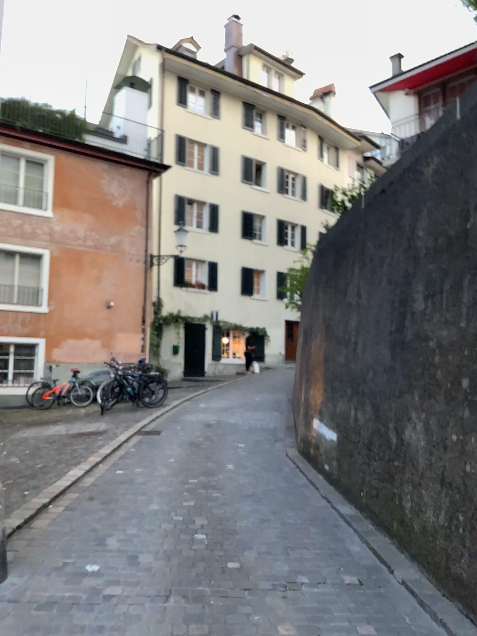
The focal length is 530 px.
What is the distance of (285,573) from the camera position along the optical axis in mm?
3236

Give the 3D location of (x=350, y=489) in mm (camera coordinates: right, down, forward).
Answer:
(976, 1543, 4625)

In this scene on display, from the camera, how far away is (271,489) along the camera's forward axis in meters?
4.95

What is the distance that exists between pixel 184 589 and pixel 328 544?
3.93 ft

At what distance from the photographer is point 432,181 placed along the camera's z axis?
147 inches

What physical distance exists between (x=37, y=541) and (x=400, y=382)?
2.76 metres

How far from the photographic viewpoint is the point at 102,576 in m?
3.08

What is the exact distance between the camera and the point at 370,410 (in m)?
4.44

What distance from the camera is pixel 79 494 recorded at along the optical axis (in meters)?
4.70

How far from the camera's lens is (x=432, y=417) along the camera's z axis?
134 inches

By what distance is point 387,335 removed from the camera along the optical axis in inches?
167

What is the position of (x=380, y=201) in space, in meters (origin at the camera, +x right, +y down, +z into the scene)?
(1.28, -0.98, 4.78)

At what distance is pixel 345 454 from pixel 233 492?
3.52 ft

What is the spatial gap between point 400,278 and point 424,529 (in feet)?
5.95

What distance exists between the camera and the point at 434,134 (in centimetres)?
377

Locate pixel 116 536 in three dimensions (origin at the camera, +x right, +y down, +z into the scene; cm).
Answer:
(-84, 156, 370)
